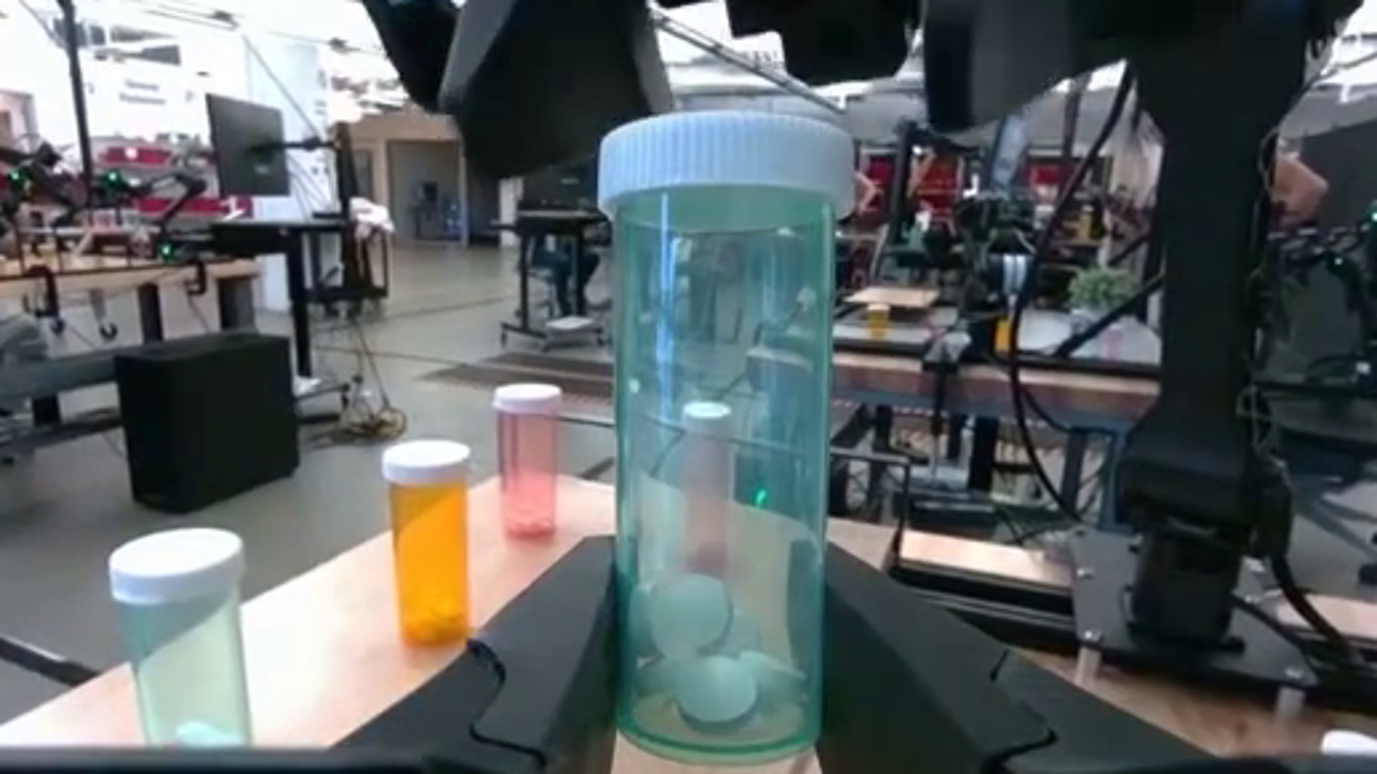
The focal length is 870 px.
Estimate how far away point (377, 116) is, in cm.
566.2
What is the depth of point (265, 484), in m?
3.384
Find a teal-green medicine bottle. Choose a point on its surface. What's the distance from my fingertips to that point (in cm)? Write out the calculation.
Where the fingertips would meet: pixel (723, 582), depth ≈ 11.0 cm
Teal-green medicine bottle: pixel (724, 185), depth ≈ 8.7 cm
Forward = object depth - fingertip depth = 8.7 - 11.0 = -2.3 cm
Right of the fingertips ≈ -0.2 cm
Down from the fingertips ≈ -4.4 cm
Straight-line distance = sqrt(forward^2 + right^2 + down^2) = sqrt((-2.3)^2 + (-0.2)^2 + (-4.4)^2) = 5.0 cm
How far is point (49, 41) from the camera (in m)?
4.223
